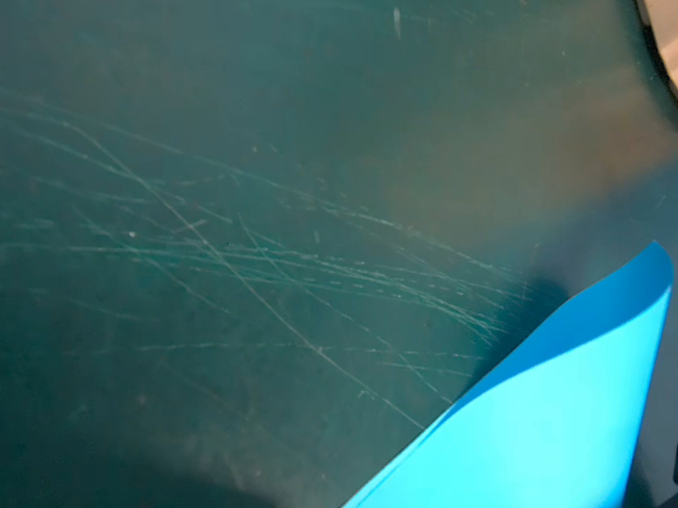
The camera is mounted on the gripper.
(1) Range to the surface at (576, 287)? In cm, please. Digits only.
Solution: 17.4
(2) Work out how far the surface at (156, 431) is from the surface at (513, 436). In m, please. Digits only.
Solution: 0.098
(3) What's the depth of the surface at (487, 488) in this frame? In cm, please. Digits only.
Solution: 12.6
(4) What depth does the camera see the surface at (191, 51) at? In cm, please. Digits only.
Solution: 10.0
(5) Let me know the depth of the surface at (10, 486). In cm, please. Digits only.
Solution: 7.0
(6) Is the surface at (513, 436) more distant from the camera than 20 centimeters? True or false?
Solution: false
